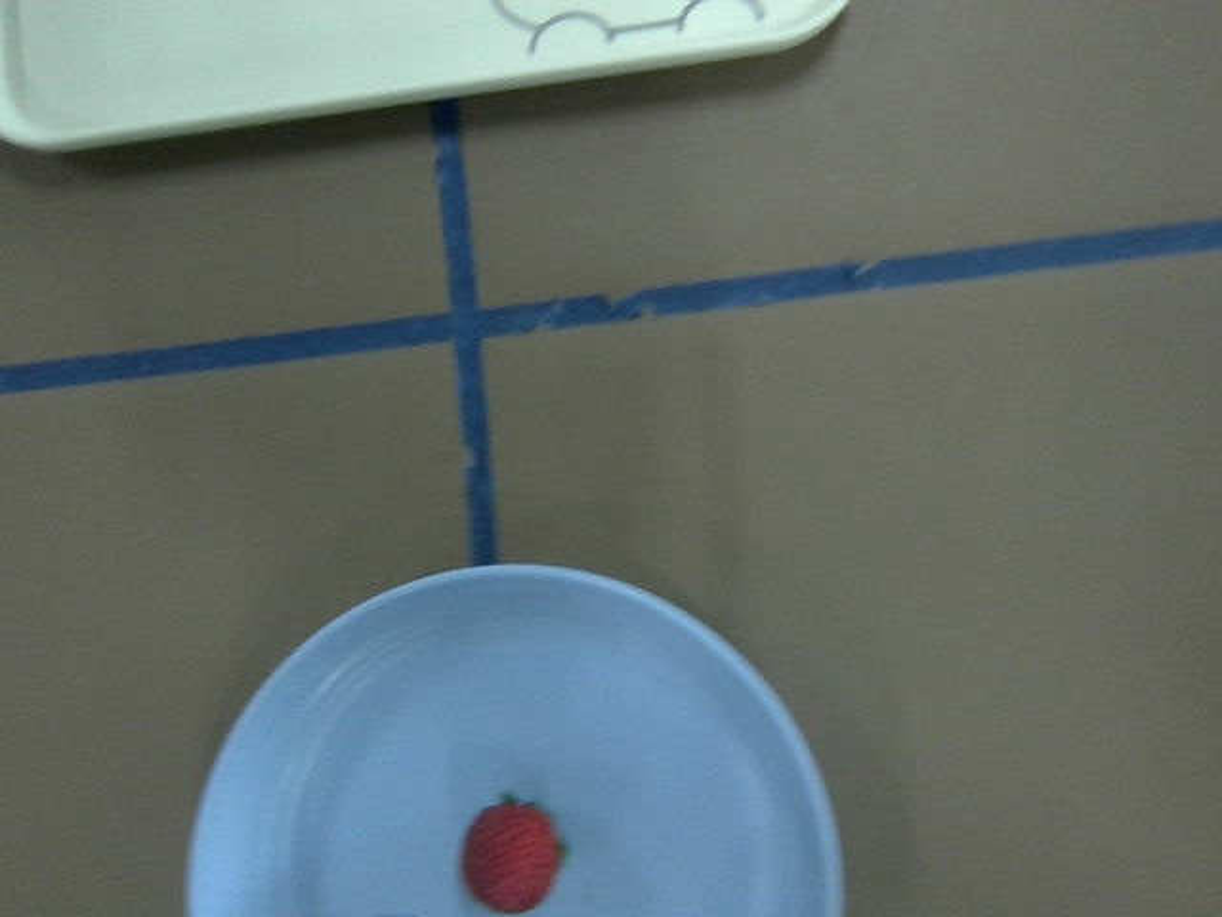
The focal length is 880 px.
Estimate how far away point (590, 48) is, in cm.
29.5
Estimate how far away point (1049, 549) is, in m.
0.29
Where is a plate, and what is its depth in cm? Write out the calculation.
Position in the image: (548, 686)
Edge pixels: (226, 741), (802, 741)
Size in the image = 802 - 226 = 576 px
True size ≈ 18.1 cm
Depth = focal length · true size / size in the image = 880 · 18.1 / 576 = 27.7 cm
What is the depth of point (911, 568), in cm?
28.8
